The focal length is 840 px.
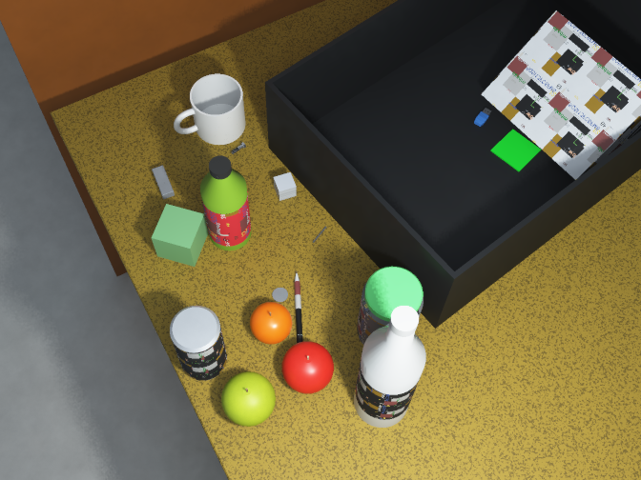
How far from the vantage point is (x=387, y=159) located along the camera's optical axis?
135.4 cm

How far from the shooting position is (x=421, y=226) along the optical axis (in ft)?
4.26

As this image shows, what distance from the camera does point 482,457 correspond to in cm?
113.8

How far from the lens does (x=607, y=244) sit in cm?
129.4

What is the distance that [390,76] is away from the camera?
1432mm

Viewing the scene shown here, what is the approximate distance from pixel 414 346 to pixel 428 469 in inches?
9.82

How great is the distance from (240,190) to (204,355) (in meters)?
0.23

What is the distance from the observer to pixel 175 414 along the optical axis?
6.305 feet

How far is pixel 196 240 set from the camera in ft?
4.03

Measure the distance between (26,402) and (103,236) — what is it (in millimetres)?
429

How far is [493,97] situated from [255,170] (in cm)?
39.7

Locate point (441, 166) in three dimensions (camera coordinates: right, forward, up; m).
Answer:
(0.193, 1.350, 0.118)

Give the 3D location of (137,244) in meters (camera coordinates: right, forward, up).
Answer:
(-0.279, 1.276, -0.007)

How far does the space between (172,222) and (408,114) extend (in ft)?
1.45

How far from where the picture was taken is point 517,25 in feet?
4.89

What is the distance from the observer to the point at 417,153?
1.36 metres

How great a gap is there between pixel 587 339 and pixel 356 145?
46.4 centimetres

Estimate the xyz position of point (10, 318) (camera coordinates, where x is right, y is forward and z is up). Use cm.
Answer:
(-75.3, 202.2, -19.2)
